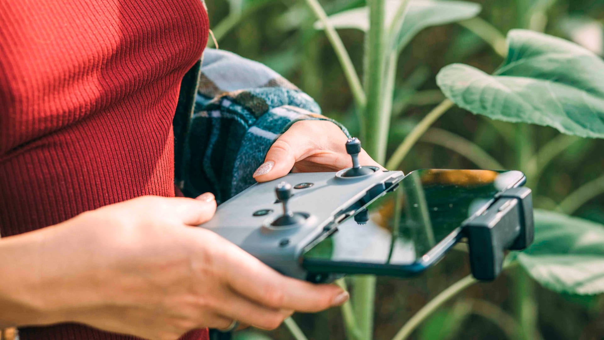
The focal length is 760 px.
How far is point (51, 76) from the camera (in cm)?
47.7
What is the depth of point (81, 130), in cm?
51.1
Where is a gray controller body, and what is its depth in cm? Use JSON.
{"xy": [303, 201], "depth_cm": 49.5}
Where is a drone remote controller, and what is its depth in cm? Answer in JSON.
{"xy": [345, 198], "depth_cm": 49.2}
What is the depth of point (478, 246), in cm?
43.9
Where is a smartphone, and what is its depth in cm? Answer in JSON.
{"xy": [408, 223], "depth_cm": 46.4}
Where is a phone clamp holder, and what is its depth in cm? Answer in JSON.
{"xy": [500, 231], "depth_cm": 44.8}
